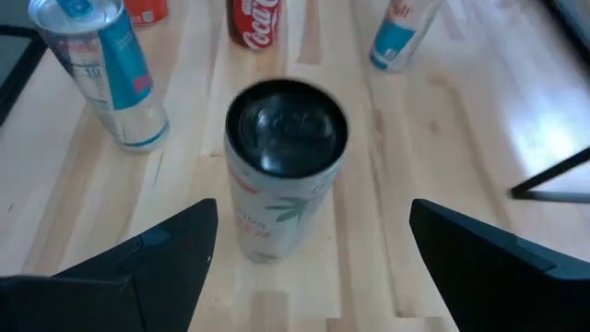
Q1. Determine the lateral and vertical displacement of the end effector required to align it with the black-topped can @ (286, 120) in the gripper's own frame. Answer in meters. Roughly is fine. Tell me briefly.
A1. Move the gripper 0.01 meters left and 0.03 meters up.

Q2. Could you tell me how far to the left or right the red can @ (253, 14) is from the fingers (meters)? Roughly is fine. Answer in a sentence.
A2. Taken left-right from the claw, the red can @ (253, 14) is located 0.06 meters left.

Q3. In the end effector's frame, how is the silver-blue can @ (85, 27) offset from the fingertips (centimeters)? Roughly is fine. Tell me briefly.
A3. It's 14 centimeters left, 7 centimeters up and 10 centimeters forward.

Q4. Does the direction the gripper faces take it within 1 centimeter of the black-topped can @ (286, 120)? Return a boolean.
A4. false

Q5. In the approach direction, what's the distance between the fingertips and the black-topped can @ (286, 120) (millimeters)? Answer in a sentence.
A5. Projected onto the approach axis, the distance from the fingertips to the black-topped can @ (286, 120) comes to 37 millimeters.

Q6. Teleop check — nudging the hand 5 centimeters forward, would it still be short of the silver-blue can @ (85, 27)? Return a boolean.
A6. true

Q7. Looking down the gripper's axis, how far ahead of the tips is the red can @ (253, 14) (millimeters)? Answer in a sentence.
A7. Projected onto the approach axis, the distance from the fingertips to the red can @ (253, 14) comes to 267 millimeters.

